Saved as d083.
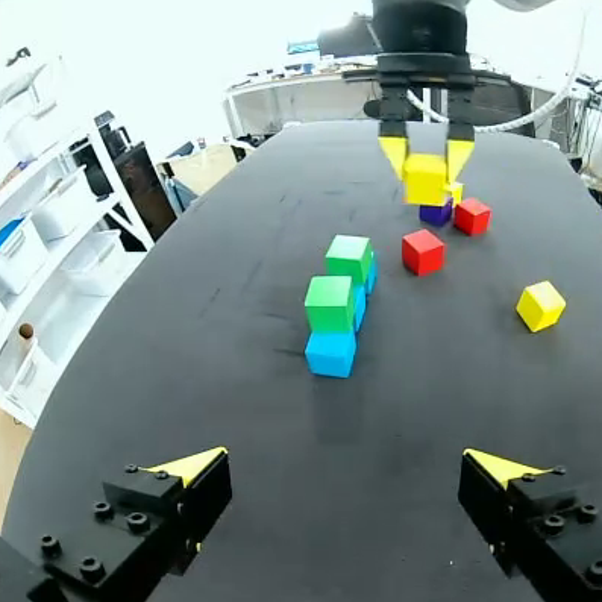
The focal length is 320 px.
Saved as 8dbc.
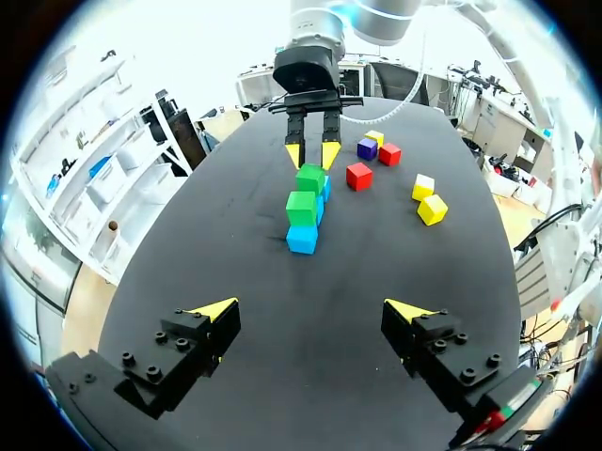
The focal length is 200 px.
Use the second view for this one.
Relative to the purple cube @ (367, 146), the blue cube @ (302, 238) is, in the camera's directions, 0.11 meters left, 0.17 meters down and 0.11 meters back.
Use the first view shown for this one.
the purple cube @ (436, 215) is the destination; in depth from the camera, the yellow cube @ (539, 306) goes farther
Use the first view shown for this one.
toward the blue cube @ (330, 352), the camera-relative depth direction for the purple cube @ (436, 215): closer
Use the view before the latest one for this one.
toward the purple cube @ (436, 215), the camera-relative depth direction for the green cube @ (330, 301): farther
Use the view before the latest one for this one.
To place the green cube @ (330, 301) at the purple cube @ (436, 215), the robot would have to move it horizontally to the right in the image.
